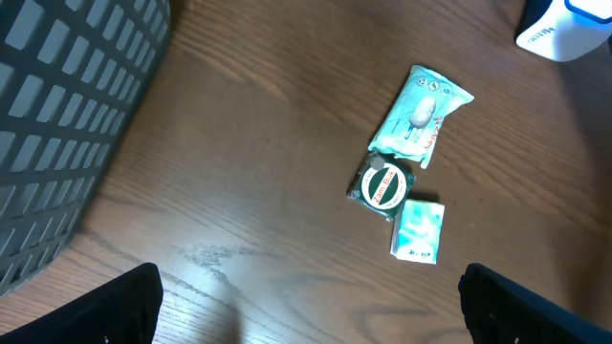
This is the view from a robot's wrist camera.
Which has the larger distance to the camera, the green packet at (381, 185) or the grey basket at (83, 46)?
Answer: I'd go with the green packet.
